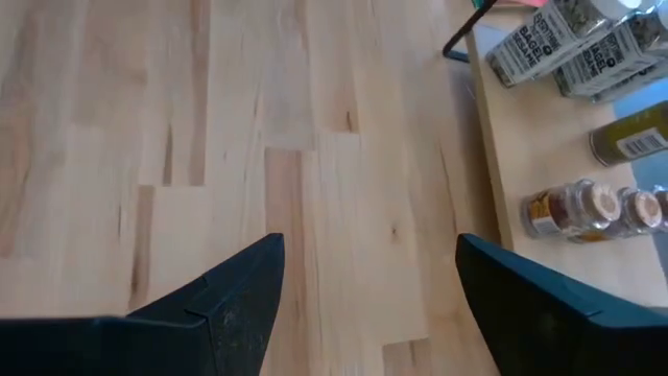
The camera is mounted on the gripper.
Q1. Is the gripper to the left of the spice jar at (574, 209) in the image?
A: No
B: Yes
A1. B

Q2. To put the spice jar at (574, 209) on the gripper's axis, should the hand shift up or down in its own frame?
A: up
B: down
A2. B

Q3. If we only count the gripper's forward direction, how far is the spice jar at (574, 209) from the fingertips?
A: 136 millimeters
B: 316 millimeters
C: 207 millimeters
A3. A

